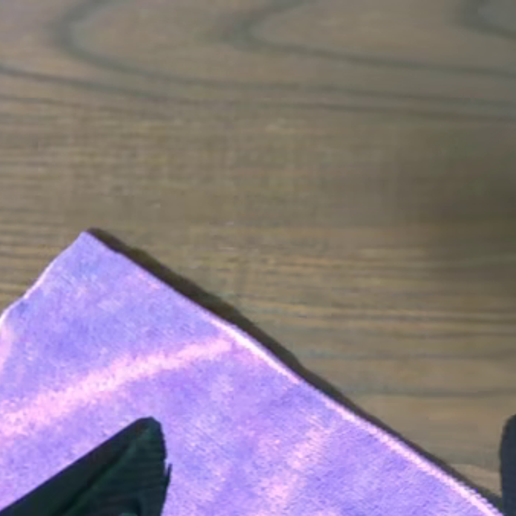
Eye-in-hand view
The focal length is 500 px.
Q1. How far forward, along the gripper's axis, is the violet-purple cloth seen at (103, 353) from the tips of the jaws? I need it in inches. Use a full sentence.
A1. The gripper's remaining advance to be level with the violet-purple cloth seen at (103, 353) is 5.2 in.

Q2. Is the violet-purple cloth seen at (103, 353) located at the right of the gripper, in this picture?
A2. No

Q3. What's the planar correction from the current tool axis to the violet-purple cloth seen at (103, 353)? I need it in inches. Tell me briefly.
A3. Go 4.4 in to the left and 2.6 in down.

